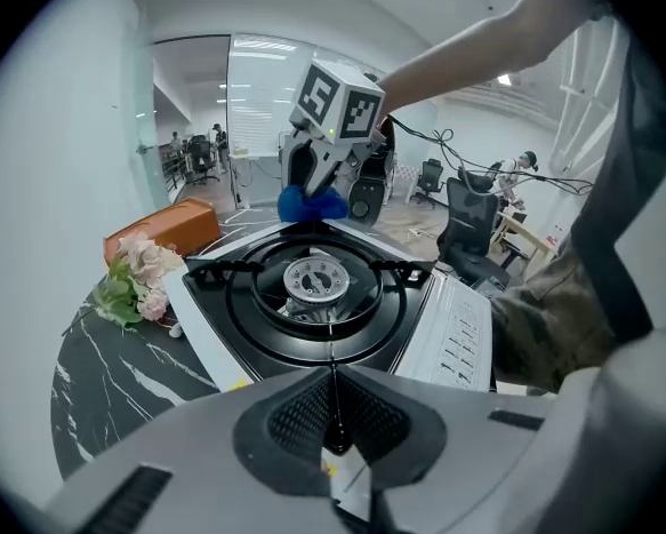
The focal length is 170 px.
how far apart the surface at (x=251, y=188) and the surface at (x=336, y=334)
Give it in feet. 7.5 feet
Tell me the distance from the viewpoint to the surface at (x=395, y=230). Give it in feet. 7.3 feet
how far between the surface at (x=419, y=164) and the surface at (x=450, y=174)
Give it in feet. 2.5 feet
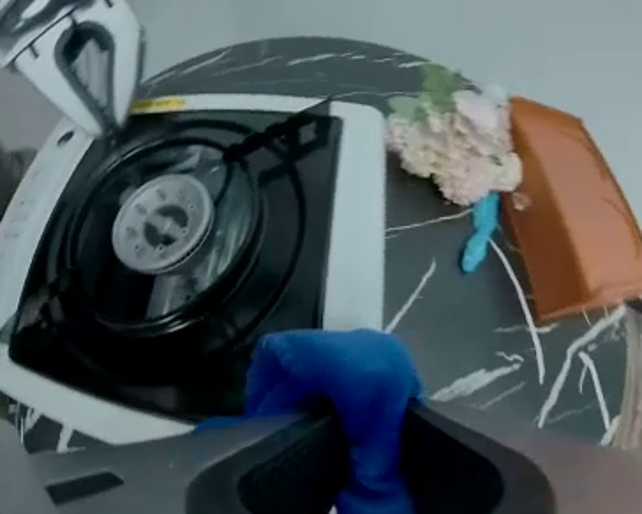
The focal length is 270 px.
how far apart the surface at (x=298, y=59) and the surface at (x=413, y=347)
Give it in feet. 1.4 feet
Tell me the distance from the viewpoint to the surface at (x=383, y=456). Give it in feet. 0.3 feet
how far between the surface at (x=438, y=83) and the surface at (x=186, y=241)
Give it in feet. 1.0 feet
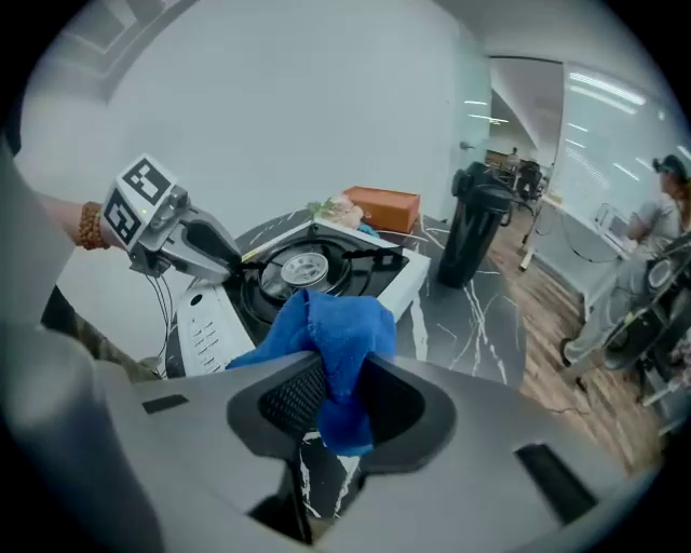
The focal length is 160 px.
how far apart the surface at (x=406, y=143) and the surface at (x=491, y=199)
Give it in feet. 4.2 feet
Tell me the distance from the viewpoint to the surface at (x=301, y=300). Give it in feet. 0.4 feet
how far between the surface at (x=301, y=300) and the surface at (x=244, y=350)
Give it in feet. 0.3 feet
